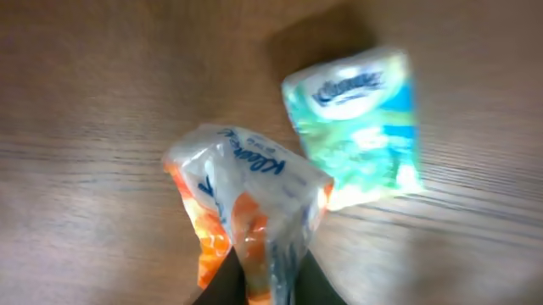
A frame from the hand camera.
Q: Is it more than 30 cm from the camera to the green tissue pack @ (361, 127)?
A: no
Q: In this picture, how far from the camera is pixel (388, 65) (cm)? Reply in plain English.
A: Pixel (388, 65) lies at roughly 11.6 cm from the camera.
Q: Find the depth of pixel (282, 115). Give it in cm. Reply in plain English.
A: The distance from the camera to pixel (282, 115) is 16.0 cm.
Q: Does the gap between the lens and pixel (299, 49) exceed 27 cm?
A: no
